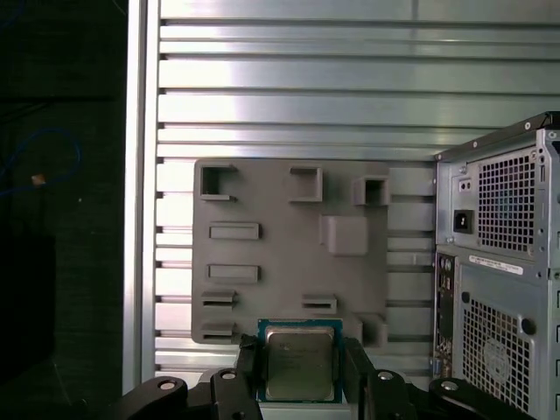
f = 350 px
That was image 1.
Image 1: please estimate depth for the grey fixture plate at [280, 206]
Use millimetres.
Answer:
388
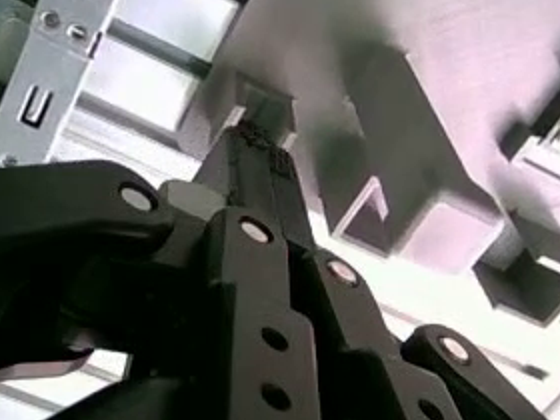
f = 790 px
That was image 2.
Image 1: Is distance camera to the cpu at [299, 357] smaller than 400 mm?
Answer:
Yes
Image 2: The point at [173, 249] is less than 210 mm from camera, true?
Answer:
Yes
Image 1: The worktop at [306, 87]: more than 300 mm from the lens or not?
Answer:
Yes
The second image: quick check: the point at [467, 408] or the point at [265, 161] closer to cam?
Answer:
point at [467, 408]
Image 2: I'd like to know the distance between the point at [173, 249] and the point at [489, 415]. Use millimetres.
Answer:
50
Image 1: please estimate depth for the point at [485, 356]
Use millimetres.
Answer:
287
